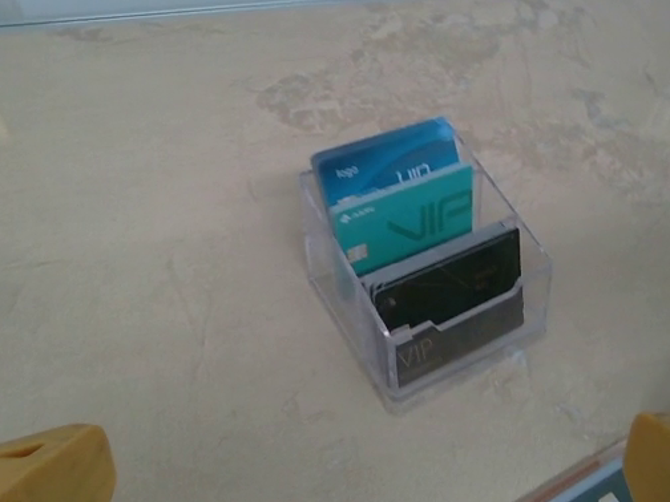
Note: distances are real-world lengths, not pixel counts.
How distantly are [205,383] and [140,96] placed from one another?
10.01 inches

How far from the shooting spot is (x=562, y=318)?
0.301 metres

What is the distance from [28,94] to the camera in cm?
40.6

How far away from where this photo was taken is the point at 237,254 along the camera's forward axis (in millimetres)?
319

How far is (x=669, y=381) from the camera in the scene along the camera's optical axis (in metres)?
0.277

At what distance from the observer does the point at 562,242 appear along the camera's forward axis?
0.338 meters

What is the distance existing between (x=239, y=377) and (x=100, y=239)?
12.9 centimetres

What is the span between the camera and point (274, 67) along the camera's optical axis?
44.9 centimetres

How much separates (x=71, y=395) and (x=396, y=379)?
160mm

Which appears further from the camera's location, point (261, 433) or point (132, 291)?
point (132, 291)

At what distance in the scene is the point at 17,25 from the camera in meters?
0.470

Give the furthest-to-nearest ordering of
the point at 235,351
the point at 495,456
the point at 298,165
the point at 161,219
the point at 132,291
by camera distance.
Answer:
1. the point at 298,165
2. the point at 161,219
3. the point at 132,291
4. the point at 235,351
5. the point at 495,456

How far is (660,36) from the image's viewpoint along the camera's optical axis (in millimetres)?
529

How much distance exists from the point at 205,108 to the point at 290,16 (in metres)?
0.164

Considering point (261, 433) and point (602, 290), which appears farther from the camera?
point (602, 290)

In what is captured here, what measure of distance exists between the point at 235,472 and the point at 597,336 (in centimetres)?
21.2

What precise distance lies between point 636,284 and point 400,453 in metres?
0.190

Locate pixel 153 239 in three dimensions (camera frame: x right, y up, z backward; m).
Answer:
(-0.111, 0.007, -0.323)

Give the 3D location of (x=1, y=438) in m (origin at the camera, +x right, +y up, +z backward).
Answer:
(-0.154, -0.087, -0.245)

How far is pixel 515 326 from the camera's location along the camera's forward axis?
280 millimetres

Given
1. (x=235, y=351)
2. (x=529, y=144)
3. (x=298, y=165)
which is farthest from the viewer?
(x=529, y=144)

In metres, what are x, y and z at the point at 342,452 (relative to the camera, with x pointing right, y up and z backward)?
(0.004, -0.096, -0.247)

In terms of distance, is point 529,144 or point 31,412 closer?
point 31,412
